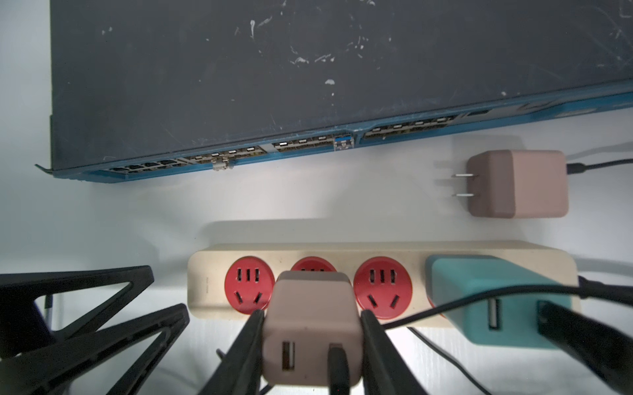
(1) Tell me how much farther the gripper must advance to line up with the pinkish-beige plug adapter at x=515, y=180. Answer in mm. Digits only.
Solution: 67
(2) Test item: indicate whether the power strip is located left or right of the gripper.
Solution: right
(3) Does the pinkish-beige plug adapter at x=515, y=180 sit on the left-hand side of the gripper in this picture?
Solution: No.
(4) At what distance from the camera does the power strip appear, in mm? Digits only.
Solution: 135
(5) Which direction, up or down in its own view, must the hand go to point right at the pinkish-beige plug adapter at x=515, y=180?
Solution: up
